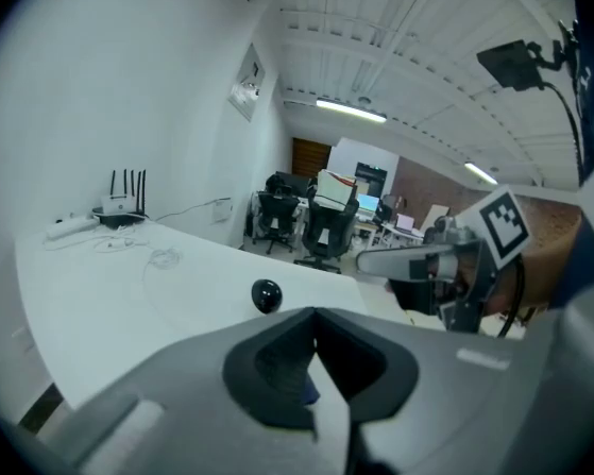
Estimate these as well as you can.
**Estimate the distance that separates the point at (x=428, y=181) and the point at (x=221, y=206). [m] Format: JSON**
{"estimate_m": 5.50}

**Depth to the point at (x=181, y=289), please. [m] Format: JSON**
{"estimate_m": 0.33}

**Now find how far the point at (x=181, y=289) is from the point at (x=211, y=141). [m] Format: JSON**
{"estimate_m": 1.08}

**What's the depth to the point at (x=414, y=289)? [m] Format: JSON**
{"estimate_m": 0.16}

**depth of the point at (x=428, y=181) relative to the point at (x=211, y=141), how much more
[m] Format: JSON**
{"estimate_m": 2.85}

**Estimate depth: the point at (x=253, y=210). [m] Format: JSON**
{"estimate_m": 2.53}

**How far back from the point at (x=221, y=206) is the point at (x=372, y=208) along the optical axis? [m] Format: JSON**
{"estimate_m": 0.98}

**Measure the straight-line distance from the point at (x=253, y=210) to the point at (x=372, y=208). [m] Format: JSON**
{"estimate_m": 1.90}

